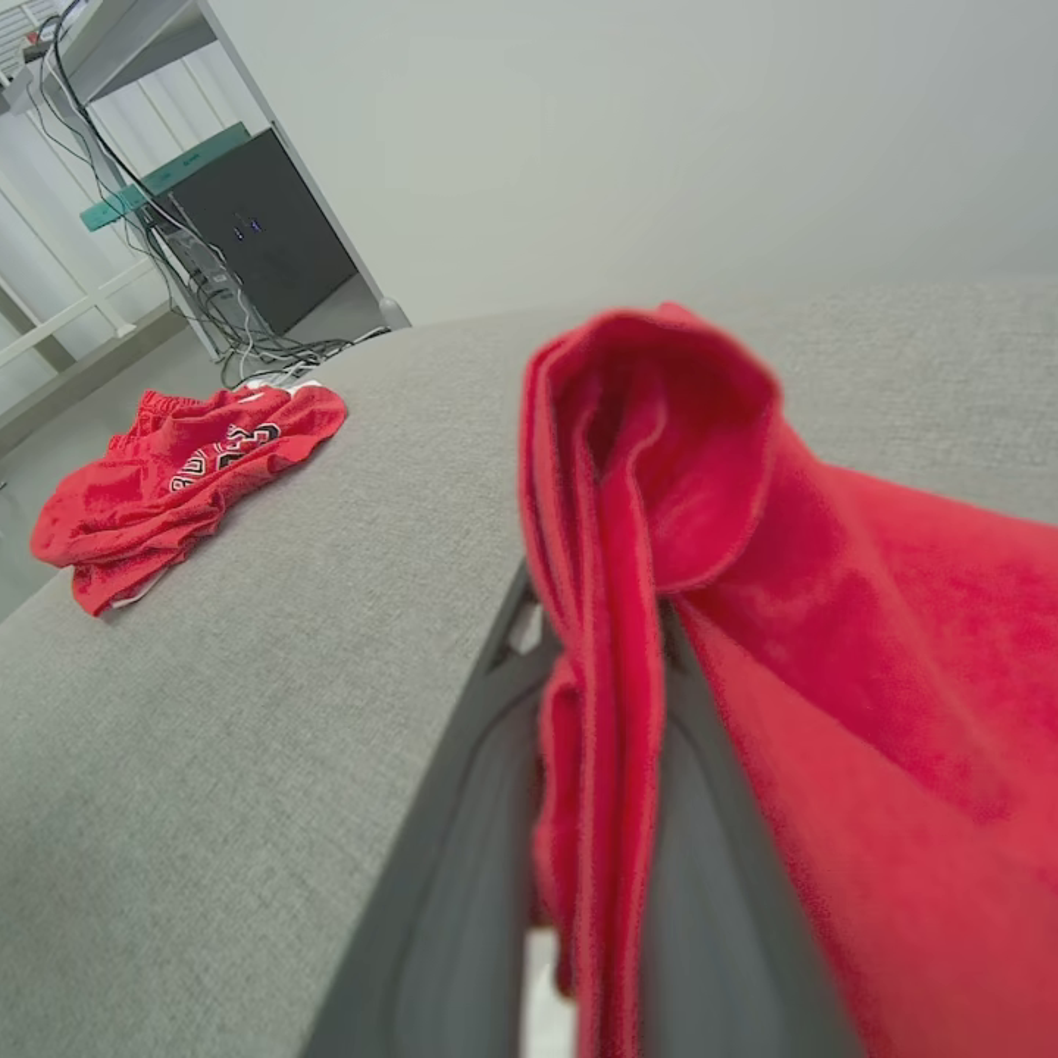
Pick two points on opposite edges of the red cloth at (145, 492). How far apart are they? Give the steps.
Real size ≈ 15.2 cm
Edge pixels: (57, 566), (270, 388)
Apparent size = sqrt((270 - 57)^2 + (566 - 388)^2) = 278 px
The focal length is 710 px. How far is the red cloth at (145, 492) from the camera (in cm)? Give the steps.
Depth = focal length * real size / apparent size = 710 * 15.2 / 278 = 38.8 cm
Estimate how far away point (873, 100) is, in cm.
52.0
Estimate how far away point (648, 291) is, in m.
0.77
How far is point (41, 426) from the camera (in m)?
2.48
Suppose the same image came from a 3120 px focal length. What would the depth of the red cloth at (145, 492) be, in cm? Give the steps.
Depth = focal length * real size / apparent size = 3120 * 15.2 / 278 = 170.6 cm
